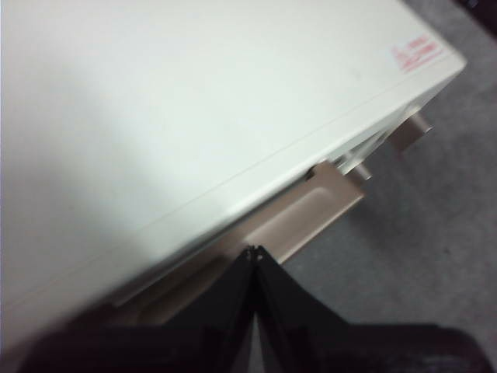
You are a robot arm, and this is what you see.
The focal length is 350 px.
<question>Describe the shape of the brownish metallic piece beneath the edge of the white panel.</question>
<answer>a long bar with rounded corners</answer>
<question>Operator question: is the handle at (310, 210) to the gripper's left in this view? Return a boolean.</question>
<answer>False</answer>
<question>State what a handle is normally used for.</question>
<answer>gripping to pull something open</answer>
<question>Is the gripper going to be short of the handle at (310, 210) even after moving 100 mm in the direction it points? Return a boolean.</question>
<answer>False</answer>
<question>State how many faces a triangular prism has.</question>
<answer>five faces</answer>
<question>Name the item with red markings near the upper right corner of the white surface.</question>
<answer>a label or sticker</answer>
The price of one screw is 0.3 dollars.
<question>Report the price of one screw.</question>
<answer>One screw costs 0.3 dollars.</answer>
